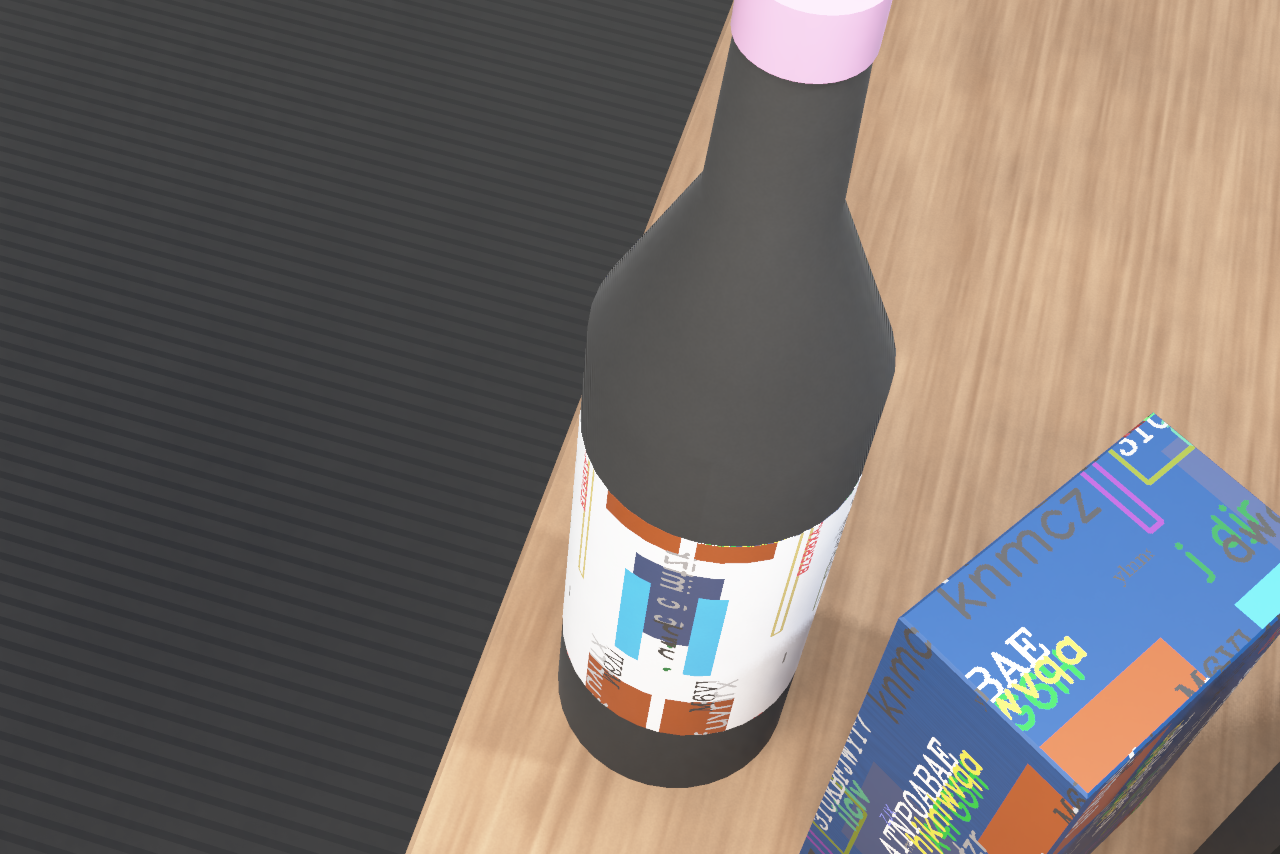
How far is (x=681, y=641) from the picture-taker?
461 mm

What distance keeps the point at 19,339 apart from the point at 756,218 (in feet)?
4.301

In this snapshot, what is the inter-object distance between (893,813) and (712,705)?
0.206 feet

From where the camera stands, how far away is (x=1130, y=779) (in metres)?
0.435

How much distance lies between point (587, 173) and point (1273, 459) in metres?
1.136

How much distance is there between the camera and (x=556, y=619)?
22.59 inches

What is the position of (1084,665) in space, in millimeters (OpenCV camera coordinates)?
(106, 57, 400)

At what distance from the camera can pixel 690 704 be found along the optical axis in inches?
19.36

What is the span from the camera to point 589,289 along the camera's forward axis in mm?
1613

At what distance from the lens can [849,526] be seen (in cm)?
60.5

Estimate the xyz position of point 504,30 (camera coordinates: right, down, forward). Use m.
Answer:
(-0.146, -0.427, 1.813)

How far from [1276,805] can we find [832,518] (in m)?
0.141

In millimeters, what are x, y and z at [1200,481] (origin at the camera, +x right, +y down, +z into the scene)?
(144, 14, 433)

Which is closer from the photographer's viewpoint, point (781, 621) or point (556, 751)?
point (781, 621)

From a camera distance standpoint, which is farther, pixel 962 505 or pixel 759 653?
pixel 962 505

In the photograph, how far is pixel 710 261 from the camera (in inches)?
14.48

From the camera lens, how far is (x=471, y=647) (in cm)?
138.3

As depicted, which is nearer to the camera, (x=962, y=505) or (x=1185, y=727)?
(x=1185, y=727)

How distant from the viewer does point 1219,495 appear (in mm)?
431

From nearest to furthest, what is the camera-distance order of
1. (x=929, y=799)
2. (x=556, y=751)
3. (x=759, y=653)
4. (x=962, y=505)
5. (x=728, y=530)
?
(x=728, y=530)
(x=929, y=799)
(x=759, y=653)
(x=556, y=751)
(x=962, y=505)

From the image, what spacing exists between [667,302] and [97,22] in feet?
5.113

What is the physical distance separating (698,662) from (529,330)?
112.6cm

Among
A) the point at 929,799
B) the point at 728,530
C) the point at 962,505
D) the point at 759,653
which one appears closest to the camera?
the point at 728,530
